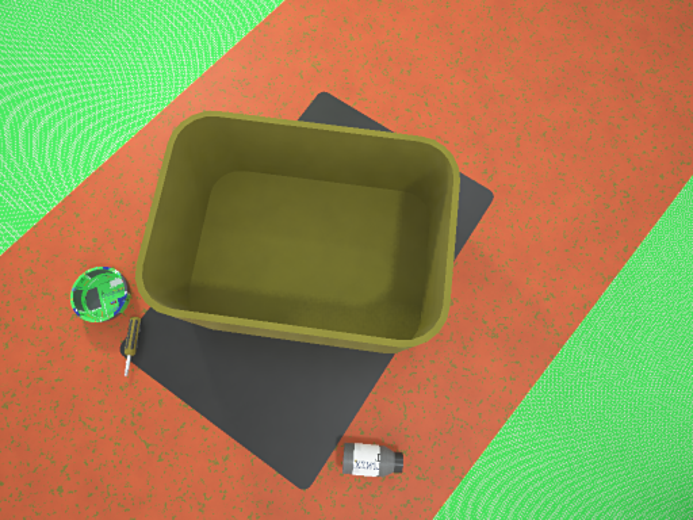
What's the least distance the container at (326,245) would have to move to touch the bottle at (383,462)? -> 14cm
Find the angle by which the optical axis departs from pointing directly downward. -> 14°
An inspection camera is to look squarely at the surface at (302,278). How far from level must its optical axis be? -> 90°
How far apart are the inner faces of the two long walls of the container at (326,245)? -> 28cm
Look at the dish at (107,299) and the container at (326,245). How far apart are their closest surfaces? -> 8cm
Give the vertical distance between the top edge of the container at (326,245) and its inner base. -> 18cm
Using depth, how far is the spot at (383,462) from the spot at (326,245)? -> 35cm
